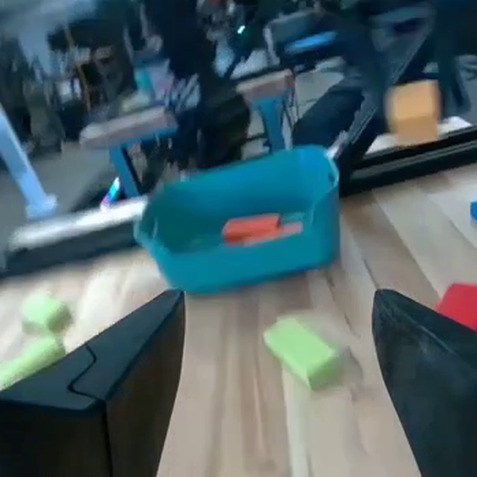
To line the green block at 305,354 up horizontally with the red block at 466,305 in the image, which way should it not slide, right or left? Left.
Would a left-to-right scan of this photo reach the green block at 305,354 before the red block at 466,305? Yes.
